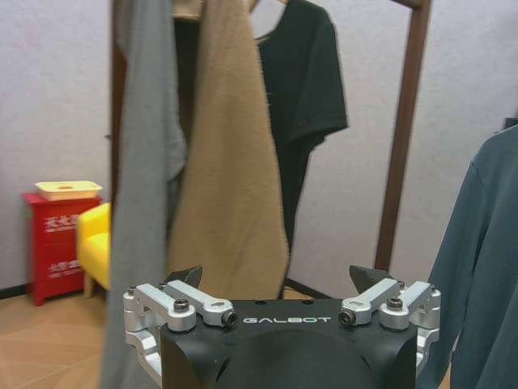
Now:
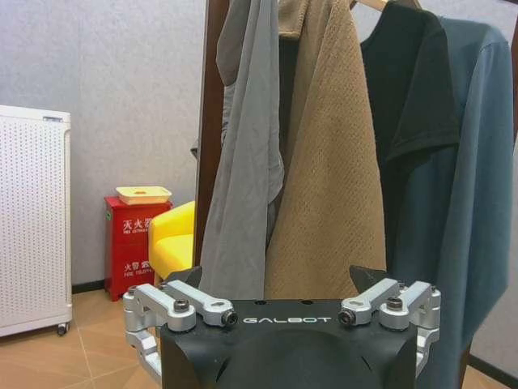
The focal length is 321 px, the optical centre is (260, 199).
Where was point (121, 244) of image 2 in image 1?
[45, 243]
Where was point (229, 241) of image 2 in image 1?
[128, 217]
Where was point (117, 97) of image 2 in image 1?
[33, 84]
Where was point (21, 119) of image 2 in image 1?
out of view
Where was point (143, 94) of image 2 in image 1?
[64, 81]
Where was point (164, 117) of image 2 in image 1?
[90, 106]
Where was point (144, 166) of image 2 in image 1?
[69, 159]
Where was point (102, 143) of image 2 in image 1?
[16, 134]
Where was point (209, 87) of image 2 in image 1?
[116, 68]
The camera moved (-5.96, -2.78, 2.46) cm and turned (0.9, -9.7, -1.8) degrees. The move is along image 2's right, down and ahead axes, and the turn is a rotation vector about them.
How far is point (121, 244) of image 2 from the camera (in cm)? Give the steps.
In image 1: (45, 243)
Lens distortion: small
Without the rotation = (45, 243) rotated by (-0.9, 9.7, 1.8) degrees = (115, 239)
Disparity in x = 115 - 121 = -6 px, too small to triangulate
Estimated depth ≈ 193.5 cm
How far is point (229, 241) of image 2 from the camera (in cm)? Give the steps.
In image 1: (128, 217)
Lens distortion: small
Without the rotation = (128, 217) rotated by (-0.9, 9.7, 1.8) degrees = (187, 218)
Disparity in x = 187 - 229 = -42 px
Pixels from centre = 187 - 260 = -73 px
Depth = (focal length × move right - pixels from centre × move ahead) / disparity = (321 × (-5.96) - (-73) × 2.46) / (-42) = (-1913.16 - (-179.58)) / (-42) = -1733.58 / (-42) = 41.3 cm
